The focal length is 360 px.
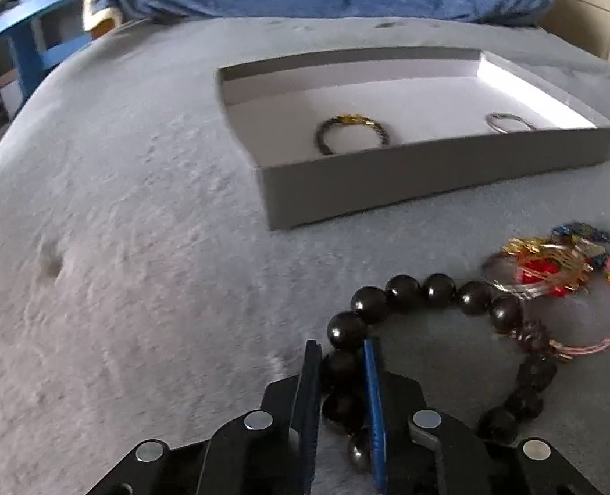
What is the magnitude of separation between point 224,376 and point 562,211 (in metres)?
0.207

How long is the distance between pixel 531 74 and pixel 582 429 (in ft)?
1.101

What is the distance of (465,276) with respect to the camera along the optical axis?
0.486ft

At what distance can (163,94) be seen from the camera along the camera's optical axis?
0.350 meters

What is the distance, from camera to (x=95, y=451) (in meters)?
0.099

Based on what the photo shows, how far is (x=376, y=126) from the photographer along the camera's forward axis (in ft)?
0.803

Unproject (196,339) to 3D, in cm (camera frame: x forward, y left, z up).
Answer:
(13.5, 4.4, -3.6)

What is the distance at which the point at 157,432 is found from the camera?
107 mm

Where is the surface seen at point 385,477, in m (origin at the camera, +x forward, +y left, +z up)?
(0.059, -0.015, -0.046)

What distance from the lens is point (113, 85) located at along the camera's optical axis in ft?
1.341

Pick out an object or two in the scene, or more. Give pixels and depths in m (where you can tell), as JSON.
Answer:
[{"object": "grey tray", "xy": [438, 174], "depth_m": 0.178}, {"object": "grey blanket", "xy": [112, 258], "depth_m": 0.172}, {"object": "black bead bracelet", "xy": [438, 290]}]

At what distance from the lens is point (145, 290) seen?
15.5 cm

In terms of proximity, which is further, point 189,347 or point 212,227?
point 212,227

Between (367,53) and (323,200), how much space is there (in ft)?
0.721

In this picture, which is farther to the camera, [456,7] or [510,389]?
[456,7]

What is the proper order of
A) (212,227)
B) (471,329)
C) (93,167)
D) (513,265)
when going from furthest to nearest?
(93,167) → (212,227) → (513,265) → (471,329)

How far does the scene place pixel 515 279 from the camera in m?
0.144

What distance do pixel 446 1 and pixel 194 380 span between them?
108.1cm
